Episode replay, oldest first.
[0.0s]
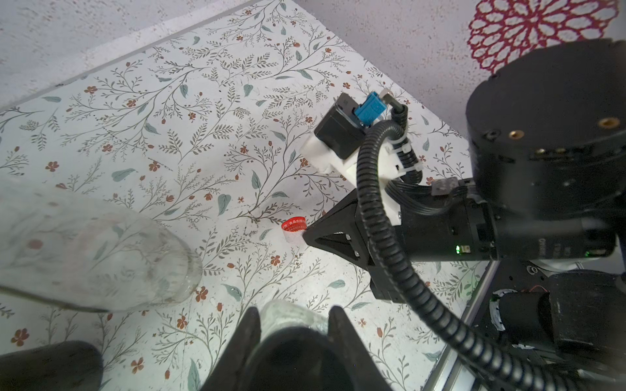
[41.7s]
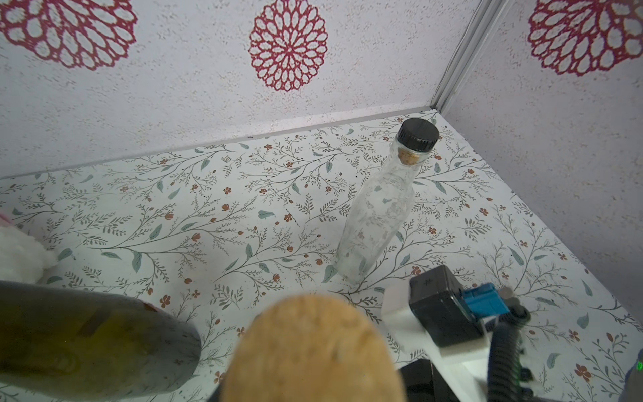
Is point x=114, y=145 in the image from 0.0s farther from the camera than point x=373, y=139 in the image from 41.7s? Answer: no
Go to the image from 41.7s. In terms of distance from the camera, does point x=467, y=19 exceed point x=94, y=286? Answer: yes
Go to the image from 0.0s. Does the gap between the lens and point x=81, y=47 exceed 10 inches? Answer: yes
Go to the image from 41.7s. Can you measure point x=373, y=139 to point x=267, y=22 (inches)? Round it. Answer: 13 inches
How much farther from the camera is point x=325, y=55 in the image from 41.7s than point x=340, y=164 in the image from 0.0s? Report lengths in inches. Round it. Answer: 14 inches
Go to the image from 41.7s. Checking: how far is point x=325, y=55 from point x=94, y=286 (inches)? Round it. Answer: 23 inches
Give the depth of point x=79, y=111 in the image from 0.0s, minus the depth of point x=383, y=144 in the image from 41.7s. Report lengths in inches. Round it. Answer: -8 inches
